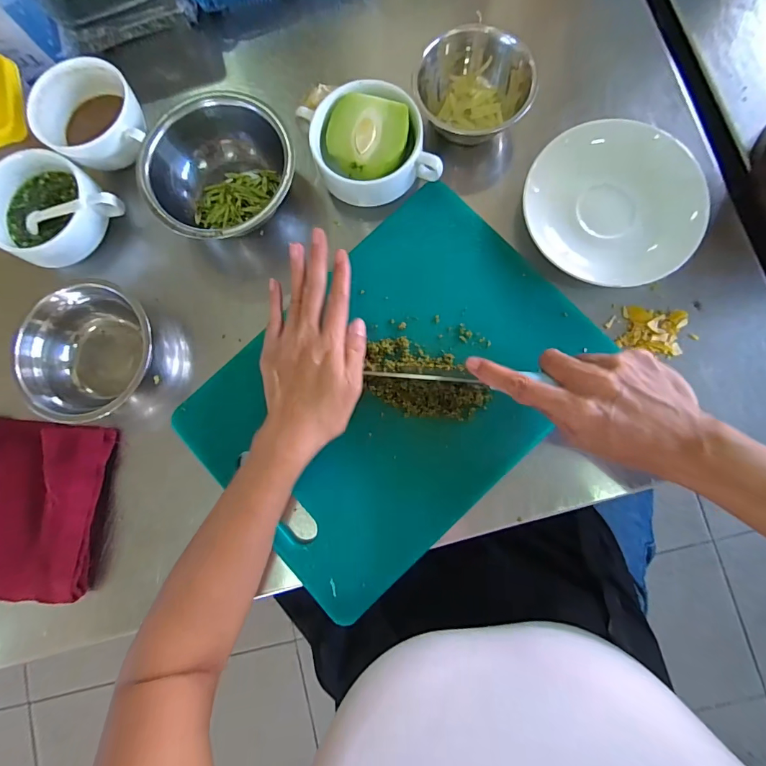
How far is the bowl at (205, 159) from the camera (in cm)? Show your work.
Edges: (136, 164), (294, 164)
Actual size ≈ 15.0 cm
Apparent size = 294 − 136 = 158 px
Focal length ≈ 410 px
Distance from the camera = focal length × actual size ÷ apparent size = 410 × 15.0 ÷ 158 = 38.9 cm
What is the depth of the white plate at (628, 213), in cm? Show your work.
Edges: (522, 203), (710, 203)
Actual size ≈ 16.9 cm
Apparent size = 710 − 522 = 188 px
Distance from the camera = focal length × actual size ÷ apparent size = 410 × 16.9 ÷ 188 = 36.9 cm
